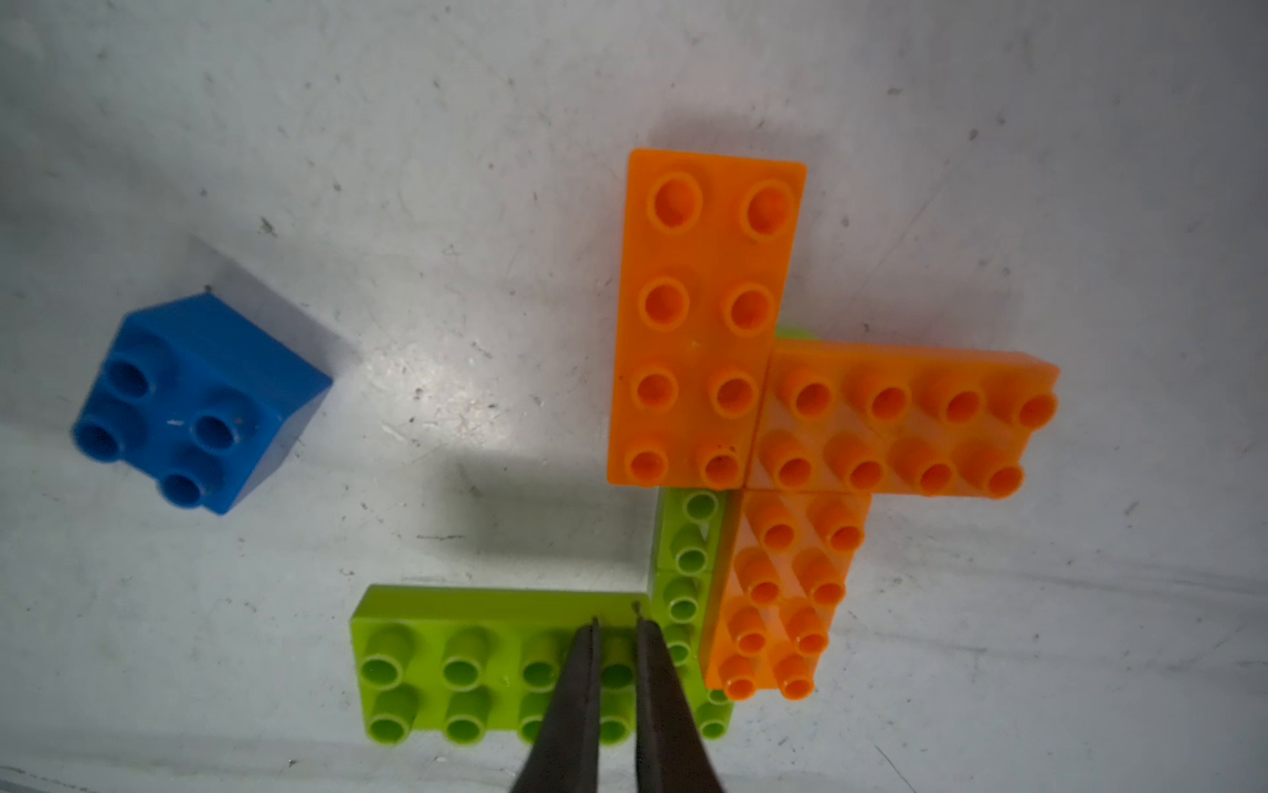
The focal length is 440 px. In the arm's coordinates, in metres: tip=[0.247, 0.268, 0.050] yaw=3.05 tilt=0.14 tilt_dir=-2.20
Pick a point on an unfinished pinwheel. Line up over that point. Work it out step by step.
Unfinished pinwheel: at (788, 426)
Where the gripper would land: (625, 645)
Offset right in the image ≈ 0.035 m
Offset up in the image ≈ 0.042 m
Image right, in the arm's axes = (cos(yaw), sin(yaw)) = (cos(3.05), sin(3.05)) = (-0.996, 0.091)
Image up, in the arm's axes = (-sin(yaw), cos(yaw)) = (-0.091, -0.996)
Move = offset right × image right + offset up × image up = 0.035 × (-0.996, 0.091) + 0.042 × (-0.091, -0.996) = (-0.039, -0.039) m
Goal = tip + move = (0.247, 0.268) + (-0.039, -0.039) = (0.208, 0.229) m
Distance to move = √((-0.039)² + (-0.039)²) = 0.055 m
Lined up before moving (within 0.02 m)? 0.055 ≥ 0.02, so no
